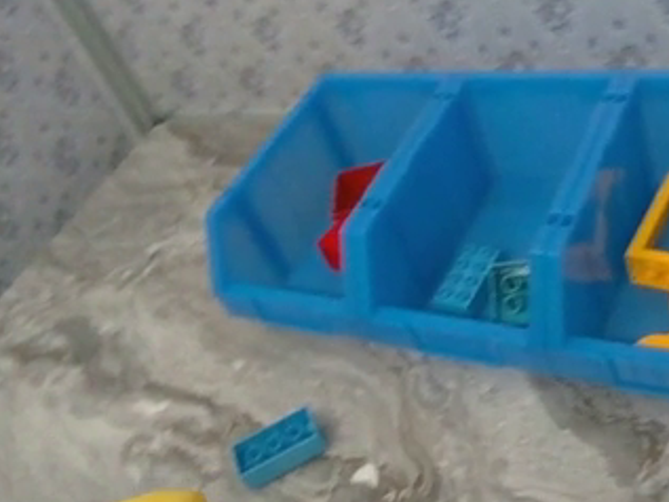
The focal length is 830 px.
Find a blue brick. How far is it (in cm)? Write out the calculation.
Pixel: (292, 441)
Edges: (239, 469), (318, 428)
Apparent size = sqrt((318 - 239)^2 + (469 - 428)^2) = 89 px
Actual size: about 6.3 cm
Distance = focal length * actual size / apparent size = 830 * 6.3 / 89 = 58.8 cm
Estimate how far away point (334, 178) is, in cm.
80.4
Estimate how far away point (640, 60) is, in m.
0.79
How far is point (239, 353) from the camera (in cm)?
71.4
